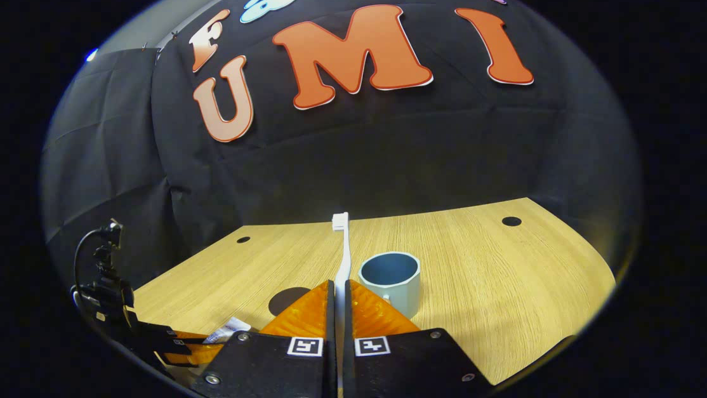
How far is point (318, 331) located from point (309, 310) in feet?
0.07

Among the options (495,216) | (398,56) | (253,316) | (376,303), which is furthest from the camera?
(495,216)

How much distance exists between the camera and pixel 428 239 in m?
0.44

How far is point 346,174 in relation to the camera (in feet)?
1.95

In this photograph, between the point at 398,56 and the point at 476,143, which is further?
the point at 476,143

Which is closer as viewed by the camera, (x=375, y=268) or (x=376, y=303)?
(x=376, y=303)

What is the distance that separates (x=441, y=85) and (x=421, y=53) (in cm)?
10.8

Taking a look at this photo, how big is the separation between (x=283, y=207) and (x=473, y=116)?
2.298 ft

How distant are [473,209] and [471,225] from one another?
0.10 m

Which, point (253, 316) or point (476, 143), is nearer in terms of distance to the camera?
point (253, 316)

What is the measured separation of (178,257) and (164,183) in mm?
393

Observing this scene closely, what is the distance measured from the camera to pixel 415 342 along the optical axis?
0.06 meters

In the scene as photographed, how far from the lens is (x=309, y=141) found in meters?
0.56

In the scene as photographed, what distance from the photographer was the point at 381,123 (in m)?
0.49

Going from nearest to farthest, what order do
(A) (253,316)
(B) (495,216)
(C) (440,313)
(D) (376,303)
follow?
(D) (376,303) → (C) (440,313) → (A) (253,316) → (B) (495,216)

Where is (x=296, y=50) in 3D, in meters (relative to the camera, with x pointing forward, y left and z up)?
(0.408, 0.149, 0.474)

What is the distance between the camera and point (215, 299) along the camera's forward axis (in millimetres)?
324

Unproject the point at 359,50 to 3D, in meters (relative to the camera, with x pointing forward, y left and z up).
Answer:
(0.384, -0.026, 0.425)

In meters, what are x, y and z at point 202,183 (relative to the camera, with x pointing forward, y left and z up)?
(0.711, 0.659, 0.074)

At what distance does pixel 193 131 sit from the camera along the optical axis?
62.7cm

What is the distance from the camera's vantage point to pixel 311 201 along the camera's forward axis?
67.5 cm

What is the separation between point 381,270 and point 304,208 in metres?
0.48

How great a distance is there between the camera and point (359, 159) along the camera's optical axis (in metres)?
0.56
